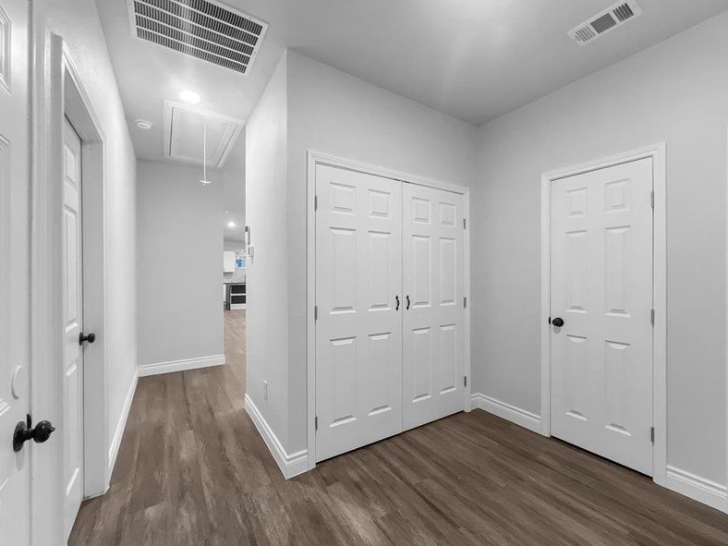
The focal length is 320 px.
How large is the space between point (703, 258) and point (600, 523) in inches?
64.3

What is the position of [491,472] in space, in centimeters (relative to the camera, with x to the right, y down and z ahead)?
(86, 134, 215)

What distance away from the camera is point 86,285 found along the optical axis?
188 centimetres

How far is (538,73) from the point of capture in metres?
2.39

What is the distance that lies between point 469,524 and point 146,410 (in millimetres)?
2975

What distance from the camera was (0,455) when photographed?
2.52 ft

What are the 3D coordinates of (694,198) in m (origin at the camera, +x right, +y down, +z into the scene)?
(2.01, -0.46, 1.93)

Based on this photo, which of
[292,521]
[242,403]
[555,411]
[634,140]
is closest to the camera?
[292,521]

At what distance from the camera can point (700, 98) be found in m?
1.90

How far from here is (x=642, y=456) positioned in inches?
83.7

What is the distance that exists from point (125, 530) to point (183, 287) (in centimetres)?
312

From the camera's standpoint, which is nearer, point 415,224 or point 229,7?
point 229,7

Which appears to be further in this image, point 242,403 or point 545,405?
point 242,403

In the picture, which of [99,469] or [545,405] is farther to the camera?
[545,405]

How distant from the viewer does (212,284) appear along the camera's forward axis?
14.7ft

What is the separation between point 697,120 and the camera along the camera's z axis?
6.27ft

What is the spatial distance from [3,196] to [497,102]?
10.4ft

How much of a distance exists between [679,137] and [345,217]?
219 cm

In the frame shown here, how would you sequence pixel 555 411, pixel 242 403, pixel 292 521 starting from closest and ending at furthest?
pixel 292 521, pixel 555 411, pixel 242 403

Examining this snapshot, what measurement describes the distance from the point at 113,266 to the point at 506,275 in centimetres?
320

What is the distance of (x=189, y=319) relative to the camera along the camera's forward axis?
433 centimetres

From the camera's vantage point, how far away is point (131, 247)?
3418 mm

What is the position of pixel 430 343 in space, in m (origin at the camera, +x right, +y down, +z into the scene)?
(0.60, 0.63, 2.85)
